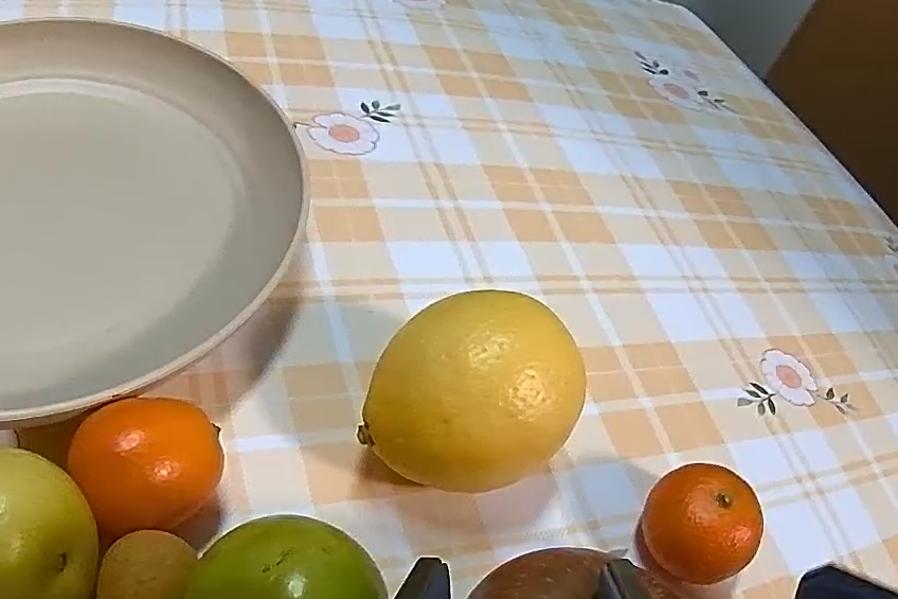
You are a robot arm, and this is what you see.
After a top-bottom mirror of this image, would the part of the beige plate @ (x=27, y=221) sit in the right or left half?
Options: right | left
left

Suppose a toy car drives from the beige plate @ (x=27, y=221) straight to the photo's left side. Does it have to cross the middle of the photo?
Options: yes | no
no

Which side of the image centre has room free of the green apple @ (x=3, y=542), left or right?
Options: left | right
right

